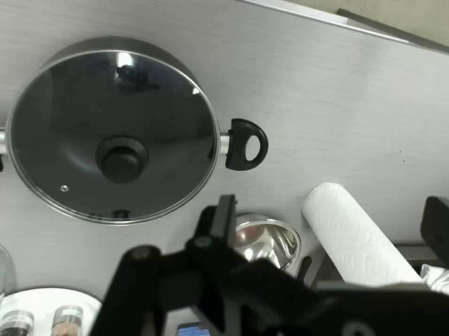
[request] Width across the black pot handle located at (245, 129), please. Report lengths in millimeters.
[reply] 55 mm
